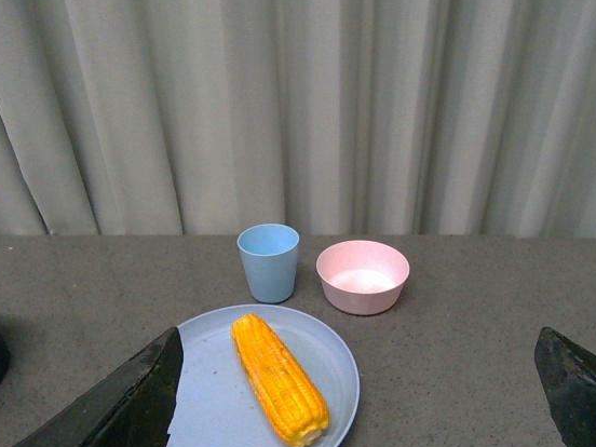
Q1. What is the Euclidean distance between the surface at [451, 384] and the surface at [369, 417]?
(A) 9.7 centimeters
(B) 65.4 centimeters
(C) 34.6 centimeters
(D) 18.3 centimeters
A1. A

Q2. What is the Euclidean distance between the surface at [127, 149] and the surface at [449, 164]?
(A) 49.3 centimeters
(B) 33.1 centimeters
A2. A

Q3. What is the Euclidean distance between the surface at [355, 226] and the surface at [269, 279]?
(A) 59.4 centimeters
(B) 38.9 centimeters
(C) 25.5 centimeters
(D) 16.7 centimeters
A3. C

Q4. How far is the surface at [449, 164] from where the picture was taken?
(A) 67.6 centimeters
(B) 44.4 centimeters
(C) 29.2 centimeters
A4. A

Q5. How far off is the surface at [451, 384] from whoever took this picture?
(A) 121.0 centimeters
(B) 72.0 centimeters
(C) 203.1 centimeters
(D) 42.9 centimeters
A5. D

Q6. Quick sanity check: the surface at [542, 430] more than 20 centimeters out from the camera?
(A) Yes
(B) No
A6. A

